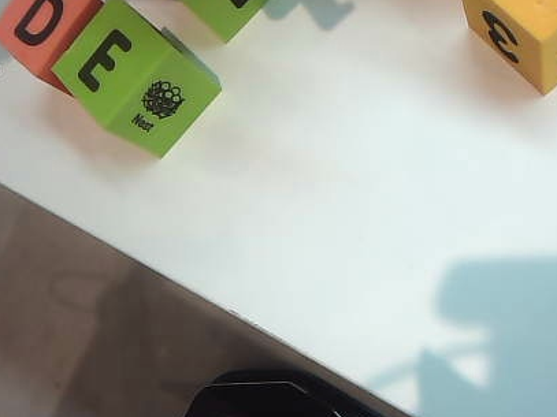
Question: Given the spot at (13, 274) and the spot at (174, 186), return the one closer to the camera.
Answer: The spot at (174, 186), by the look of it.

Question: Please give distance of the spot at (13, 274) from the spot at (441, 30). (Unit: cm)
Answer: Looks like 134.8 centimetres.

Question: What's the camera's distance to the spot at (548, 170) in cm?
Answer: About 26.1 centimetres.

